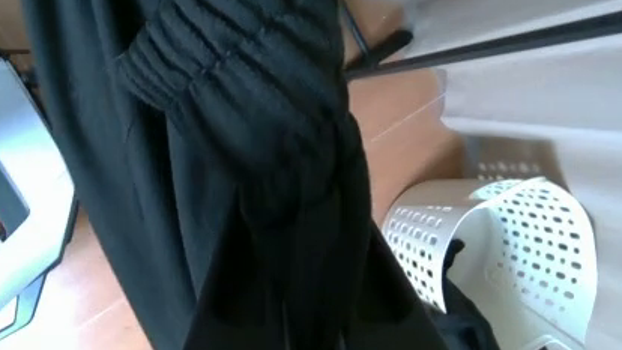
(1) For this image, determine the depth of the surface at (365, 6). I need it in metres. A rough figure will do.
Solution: 1.21 m
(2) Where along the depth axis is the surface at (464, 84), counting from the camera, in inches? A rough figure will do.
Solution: 48 in
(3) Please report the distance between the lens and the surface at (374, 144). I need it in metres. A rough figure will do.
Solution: 1.28 m
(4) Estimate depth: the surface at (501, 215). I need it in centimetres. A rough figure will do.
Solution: 132 cm
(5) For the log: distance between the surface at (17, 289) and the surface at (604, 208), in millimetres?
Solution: 1115 mm
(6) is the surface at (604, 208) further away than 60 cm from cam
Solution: yes
